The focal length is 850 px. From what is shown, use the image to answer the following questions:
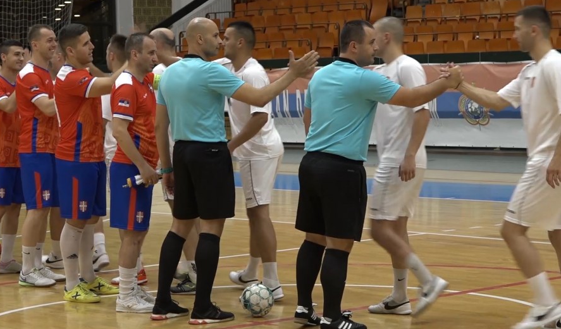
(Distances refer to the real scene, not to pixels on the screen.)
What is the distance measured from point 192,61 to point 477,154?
14.5 metres

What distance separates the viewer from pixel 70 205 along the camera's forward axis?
6.76 meters

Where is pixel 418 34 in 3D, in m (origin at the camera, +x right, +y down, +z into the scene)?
(3.25, -3.07, 20.13)

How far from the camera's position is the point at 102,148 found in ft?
22.9

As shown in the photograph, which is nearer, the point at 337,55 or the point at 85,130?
the point at 85,130

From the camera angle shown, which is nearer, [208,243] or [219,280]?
[208,243]

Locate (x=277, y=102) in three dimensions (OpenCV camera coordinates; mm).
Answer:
(-79, -1552, 21265)

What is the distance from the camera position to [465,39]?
64.3 feet

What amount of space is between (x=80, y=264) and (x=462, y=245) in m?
4.27

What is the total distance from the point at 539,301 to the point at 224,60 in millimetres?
3200

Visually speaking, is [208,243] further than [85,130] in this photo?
No

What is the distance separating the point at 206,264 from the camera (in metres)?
5.78

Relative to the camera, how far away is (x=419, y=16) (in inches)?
837

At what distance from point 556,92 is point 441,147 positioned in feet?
47.8

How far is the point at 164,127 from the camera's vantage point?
621 centimetres

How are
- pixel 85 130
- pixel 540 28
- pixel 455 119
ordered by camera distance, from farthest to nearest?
pixel 455 119
pixel 85 130
pixel 540 28

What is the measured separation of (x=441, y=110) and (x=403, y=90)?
13812mm

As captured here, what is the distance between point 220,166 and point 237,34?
1.29 m

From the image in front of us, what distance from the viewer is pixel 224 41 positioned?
6.61 meters

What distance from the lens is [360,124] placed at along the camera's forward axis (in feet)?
18.2

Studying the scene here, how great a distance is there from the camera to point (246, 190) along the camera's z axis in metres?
6.78

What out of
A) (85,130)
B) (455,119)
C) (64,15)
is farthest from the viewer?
(64,15)

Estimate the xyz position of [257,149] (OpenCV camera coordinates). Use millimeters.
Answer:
(-182, -119, 6819)
